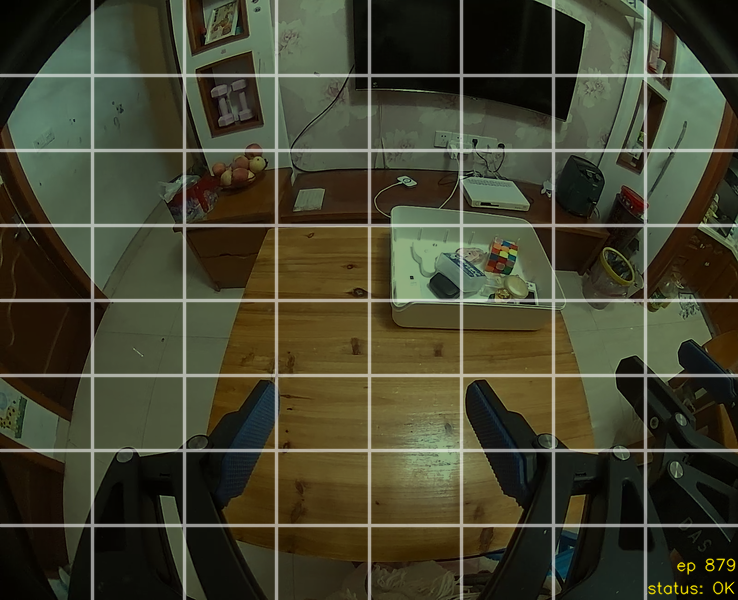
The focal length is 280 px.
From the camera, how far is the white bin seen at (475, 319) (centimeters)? 43.5 cm or so.
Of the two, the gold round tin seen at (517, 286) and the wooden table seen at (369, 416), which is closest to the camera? The wooden table is nearer.
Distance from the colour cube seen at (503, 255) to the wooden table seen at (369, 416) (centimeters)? 38.4 cm
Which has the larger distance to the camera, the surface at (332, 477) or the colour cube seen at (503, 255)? The colour cube seen at (503, 255), it's more distant.
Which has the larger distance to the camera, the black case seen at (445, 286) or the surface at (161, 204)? That's the surface at (161, 204).
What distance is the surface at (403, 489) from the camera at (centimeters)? Estimated at 32.6 cm.
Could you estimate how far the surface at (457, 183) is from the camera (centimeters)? I'd say 126.8 cm.
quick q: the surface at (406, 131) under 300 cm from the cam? yep
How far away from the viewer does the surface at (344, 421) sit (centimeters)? Close to 38.5 cm.
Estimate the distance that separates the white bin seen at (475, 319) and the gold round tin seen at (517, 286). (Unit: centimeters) approx 12.2 cm
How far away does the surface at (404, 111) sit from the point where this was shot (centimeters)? I'd say 107.1 cm.
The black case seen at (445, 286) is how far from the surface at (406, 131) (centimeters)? About 105.3 cm, straight-line.
